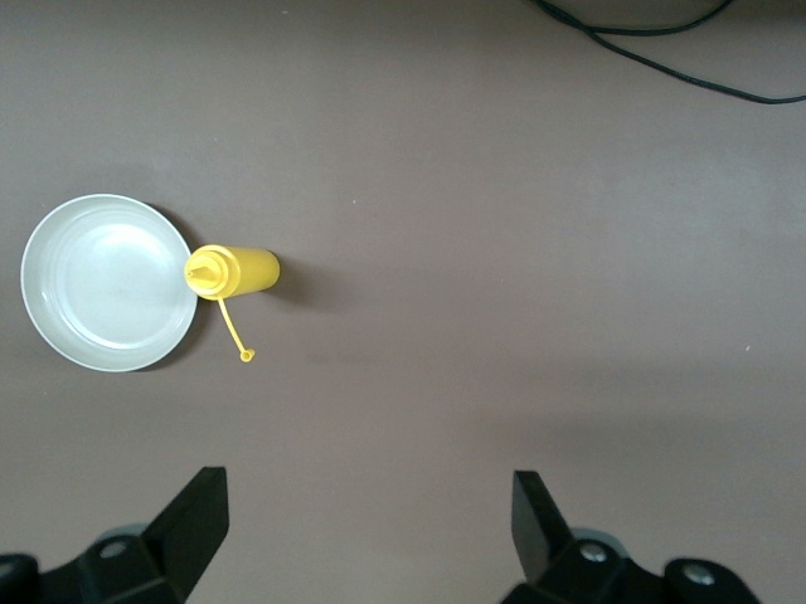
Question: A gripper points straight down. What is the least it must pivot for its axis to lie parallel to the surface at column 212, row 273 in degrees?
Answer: 65°

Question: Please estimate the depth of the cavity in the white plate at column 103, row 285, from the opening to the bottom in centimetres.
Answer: 1.9 cm

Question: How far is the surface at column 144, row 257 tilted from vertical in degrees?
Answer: 88°

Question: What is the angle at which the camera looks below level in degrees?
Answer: 84°

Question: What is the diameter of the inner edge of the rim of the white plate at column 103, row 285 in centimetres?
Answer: 18.4 cm

